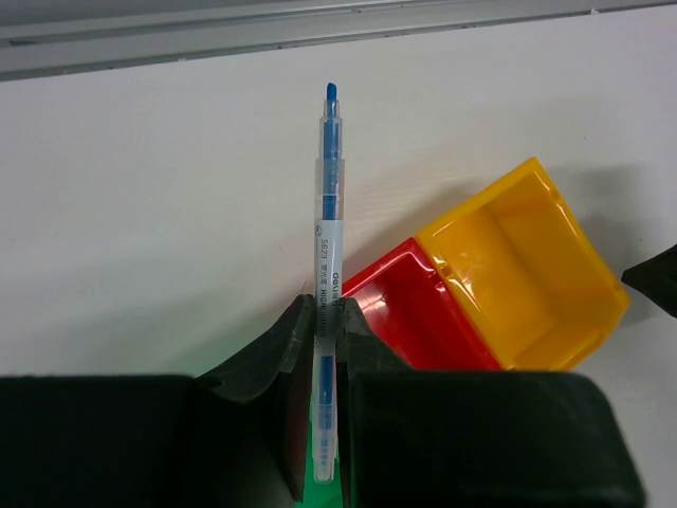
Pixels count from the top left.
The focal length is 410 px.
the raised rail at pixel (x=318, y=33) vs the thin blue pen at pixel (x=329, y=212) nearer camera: the thin blue pen
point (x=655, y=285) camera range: 0.36m
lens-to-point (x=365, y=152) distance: 0.38m
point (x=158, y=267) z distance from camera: 0.34m
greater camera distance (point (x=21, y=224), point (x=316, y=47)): point (x=316, y=47)
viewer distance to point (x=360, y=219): 0.37m
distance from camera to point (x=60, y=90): 0.34m
